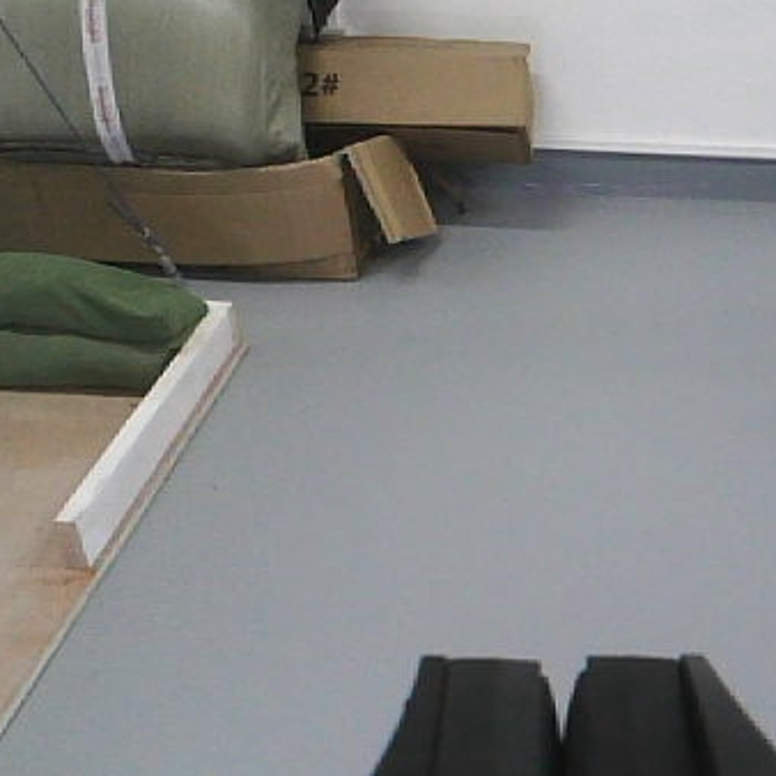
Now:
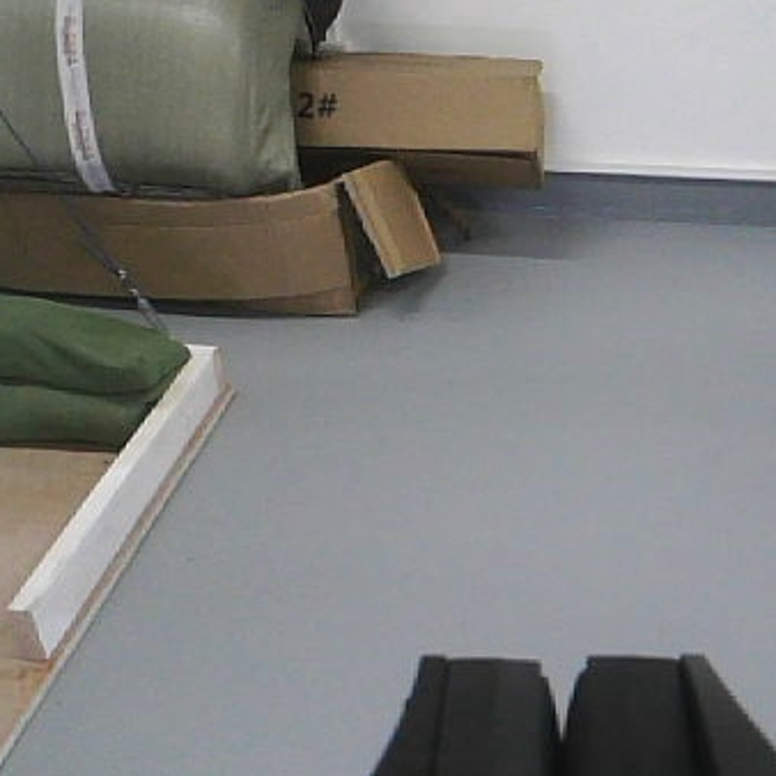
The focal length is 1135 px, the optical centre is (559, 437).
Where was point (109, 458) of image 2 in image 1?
[136, 400]
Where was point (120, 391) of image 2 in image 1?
[146, 339]
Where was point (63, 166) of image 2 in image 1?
[87, 138]
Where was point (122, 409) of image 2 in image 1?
[148, 357]
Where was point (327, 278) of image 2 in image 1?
[331, 244]
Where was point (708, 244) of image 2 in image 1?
[688, 216]
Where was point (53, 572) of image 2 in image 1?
[94, 491]
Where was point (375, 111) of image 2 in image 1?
[374, 89]
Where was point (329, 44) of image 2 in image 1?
[331, 29]
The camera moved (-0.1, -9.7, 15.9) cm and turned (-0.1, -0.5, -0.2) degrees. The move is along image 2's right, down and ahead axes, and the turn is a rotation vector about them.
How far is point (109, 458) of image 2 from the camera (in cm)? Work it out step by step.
Same point in image 1: (136, 400)
Lens distortion: small
With the camera's turn undone = (136, 400) rotated by (0.1, 0.5, 0.2) degrees = (147, 397)
Shift in y = 397 - 458 = -61 px
Pixels from centre = 397 - 437 = -40 px
Depth = (focal length · move down - pixels from centre · move ahead) / shift = (1135 · (-9.7) - (-40) · 15.9) / (-61) = (-11009.5 - (-636)) / (-61) = -10373.5 / (-61) = 170.1 cm
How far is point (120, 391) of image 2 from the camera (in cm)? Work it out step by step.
Same point in image 1: (146, 339)
Lens distortion: small
With the camera's turn undone = (146, 339) rotated by (0.1, 0.5, 0.2) degrees = (157, 336)
Shift in y = 336 - 391 = -55 px
Pixels from centre = 336 - 437 = -101 px
Depth = (focal length · move down - pixels from centre · move ahead) / shift = (1135 · (-9.7) - (-101) · 15.9) / (-55) = (-11009.5 - (-1605.9)) / (-55) = -9403.6 / (-55) = 171.0 cm
